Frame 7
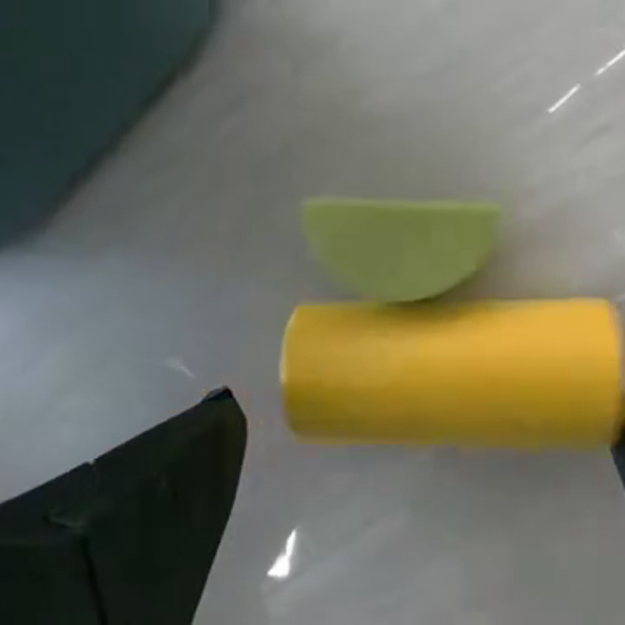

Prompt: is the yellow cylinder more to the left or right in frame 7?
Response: right

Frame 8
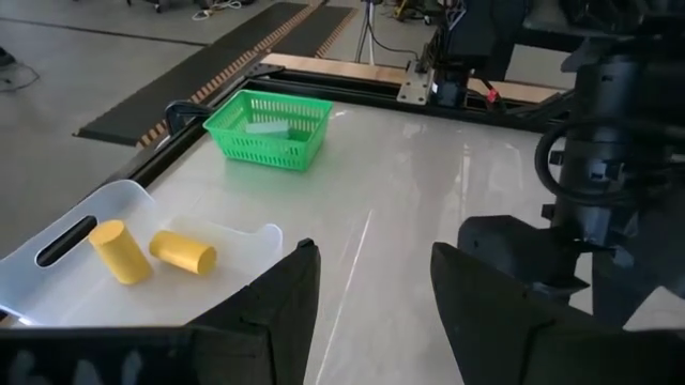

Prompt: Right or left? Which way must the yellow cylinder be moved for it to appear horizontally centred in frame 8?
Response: right

